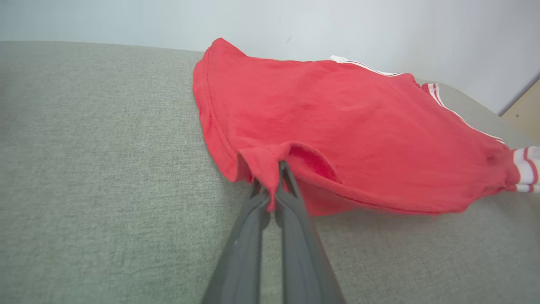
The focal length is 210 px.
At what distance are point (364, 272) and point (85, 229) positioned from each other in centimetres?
18.0

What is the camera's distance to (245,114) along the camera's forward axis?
0.206 m

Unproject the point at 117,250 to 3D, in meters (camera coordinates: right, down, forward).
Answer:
(-0.088, 0.051, 0.114)

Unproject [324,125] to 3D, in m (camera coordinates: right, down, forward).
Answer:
(0.061, -0.040, 0.232)

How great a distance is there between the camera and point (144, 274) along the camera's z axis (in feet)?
0.361

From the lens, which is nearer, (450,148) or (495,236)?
(495,236)

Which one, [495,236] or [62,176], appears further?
[495,236]

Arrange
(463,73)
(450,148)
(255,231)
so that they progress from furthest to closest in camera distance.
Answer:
(463,73) > (450,148) > (255,231)

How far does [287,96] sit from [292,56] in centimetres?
35.8

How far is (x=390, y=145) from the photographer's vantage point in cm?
23.7

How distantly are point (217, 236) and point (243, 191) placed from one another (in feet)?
0.122

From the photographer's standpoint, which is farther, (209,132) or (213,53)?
(213,53)

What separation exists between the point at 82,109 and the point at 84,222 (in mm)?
113

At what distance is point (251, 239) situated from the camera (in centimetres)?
6.7

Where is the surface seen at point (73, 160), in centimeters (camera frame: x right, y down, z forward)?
(-14.1, 0.0, 14.1)

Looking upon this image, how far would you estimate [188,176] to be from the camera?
0.497ft

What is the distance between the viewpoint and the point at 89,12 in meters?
0.377

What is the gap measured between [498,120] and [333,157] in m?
0.497

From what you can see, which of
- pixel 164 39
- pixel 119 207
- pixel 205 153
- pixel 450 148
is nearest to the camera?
pixel 119 207

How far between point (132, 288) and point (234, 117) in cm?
14.8

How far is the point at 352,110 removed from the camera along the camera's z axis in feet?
0.874

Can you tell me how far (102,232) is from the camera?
117 mm

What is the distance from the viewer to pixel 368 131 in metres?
0.245
